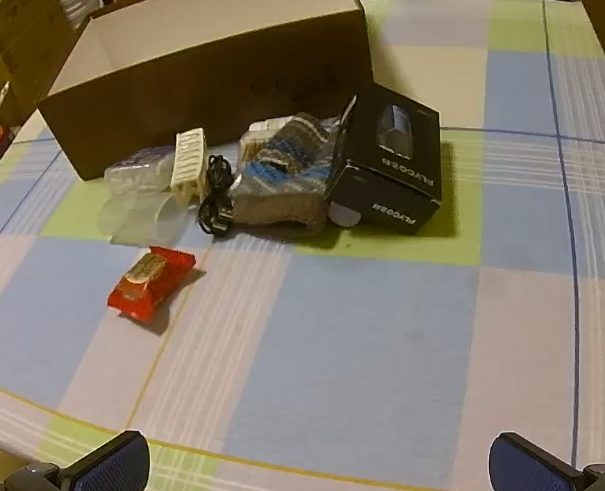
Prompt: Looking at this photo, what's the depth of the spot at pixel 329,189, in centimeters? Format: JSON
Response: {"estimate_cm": 40.5}

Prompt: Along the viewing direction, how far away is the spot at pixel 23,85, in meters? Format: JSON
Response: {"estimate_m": 1.272}

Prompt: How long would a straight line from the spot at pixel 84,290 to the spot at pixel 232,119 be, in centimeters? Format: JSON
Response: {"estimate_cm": 23.0}

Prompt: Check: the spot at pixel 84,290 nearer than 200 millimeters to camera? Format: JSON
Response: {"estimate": false}

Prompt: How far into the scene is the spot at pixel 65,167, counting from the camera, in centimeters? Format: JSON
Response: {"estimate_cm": 62.1}

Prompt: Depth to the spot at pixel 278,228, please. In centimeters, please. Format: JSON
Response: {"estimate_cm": 45.8}

